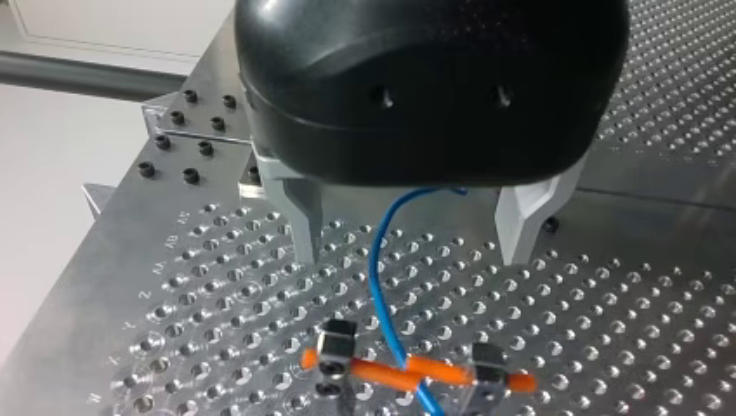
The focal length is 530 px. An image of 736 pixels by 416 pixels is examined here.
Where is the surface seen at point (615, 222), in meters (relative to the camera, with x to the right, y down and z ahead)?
(0.166, -0.001, 0.365)

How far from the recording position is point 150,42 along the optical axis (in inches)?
64.05

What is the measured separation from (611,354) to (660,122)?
10.37 inches

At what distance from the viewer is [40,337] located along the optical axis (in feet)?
0.863

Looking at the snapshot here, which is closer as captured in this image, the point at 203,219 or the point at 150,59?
the point at 203,219

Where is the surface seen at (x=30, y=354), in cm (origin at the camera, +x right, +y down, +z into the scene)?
(-16.7, 6.3, 25.6)

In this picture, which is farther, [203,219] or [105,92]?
[105,92]

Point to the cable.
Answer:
(374,286)

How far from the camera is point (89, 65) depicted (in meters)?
0.483

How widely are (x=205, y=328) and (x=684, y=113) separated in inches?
17.53

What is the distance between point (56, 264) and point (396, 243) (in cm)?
111.5

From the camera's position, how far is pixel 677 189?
39.6cm

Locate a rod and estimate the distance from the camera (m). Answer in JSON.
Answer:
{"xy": [417, 370], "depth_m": 0.088}

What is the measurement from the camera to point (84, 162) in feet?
4.586

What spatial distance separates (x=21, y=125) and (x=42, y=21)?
384 mm

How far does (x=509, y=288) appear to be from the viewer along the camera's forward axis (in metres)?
0.318

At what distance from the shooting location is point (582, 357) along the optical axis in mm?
285

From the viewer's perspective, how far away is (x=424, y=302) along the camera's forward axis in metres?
0.301

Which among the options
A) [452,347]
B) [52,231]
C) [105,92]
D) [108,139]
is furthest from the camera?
[108,139]
